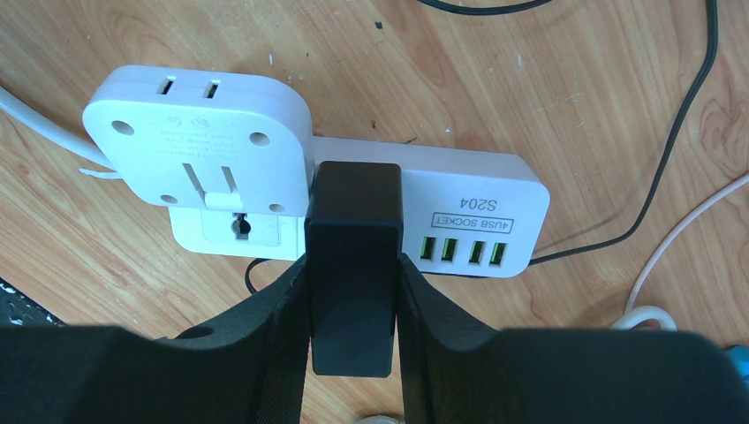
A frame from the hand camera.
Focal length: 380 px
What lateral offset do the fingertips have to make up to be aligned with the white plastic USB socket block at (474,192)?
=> right: 1.9 inches
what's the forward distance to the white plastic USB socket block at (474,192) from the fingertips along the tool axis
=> ~0.9 inches
